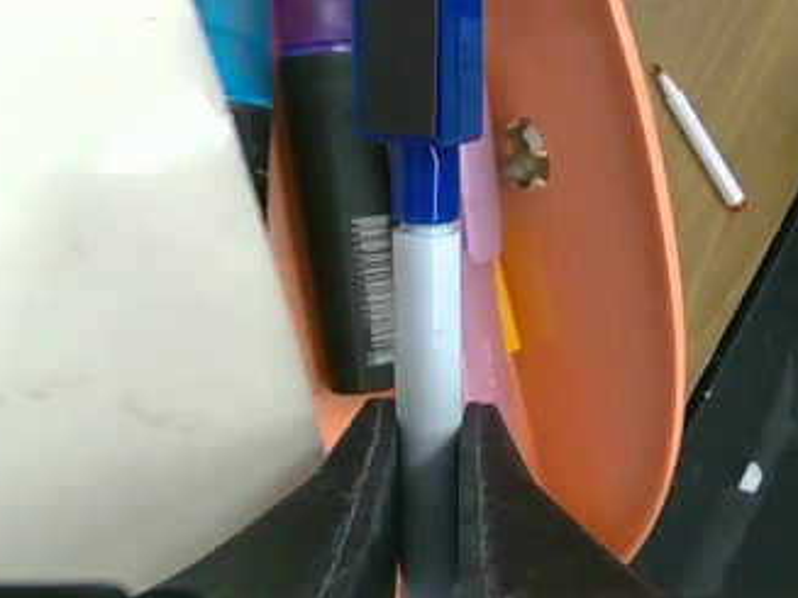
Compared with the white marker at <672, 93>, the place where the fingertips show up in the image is lower.
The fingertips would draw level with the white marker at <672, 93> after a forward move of 304 mm.
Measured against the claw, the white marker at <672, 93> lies right.
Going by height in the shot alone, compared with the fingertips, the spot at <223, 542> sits lower.
